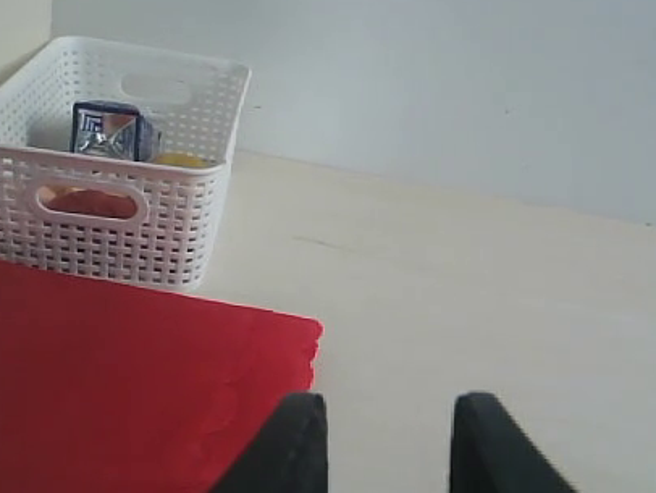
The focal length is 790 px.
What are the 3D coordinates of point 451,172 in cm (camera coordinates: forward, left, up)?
(68.7, -10.8, 6.5)

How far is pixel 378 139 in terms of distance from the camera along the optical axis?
683mm

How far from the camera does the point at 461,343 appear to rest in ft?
1.625

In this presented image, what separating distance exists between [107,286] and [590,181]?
41.3 centimetres

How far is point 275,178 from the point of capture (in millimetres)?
663

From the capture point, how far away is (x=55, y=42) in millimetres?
605

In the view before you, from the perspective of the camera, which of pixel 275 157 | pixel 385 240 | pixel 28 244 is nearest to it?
pixel 28 244

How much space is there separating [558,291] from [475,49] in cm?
20.6

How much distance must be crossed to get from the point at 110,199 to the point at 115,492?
176 mm

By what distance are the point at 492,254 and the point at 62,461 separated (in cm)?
34.9

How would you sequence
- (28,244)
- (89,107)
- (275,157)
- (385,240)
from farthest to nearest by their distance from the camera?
(275,157)
(385,240)
(89,107)
(28,244)

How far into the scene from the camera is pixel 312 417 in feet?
0.350

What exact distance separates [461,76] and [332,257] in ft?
0.644

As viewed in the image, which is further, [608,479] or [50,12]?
[50,12]

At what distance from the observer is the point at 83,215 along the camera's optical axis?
46.9cm

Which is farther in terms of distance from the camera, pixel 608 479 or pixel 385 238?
pixel 385 238

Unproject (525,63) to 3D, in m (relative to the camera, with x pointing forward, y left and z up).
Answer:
(0.628, -0.159, 0.147)

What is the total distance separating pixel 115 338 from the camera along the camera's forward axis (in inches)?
17.26

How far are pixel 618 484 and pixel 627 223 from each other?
1.097ft

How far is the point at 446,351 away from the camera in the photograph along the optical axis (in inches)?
19.16

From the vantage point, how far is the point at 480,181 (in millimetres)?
689

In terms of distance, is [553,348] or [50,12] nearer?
[553,348]

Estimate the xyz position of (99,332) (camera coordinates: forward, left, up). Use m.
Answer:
(0.441, 0.122, -0.046)
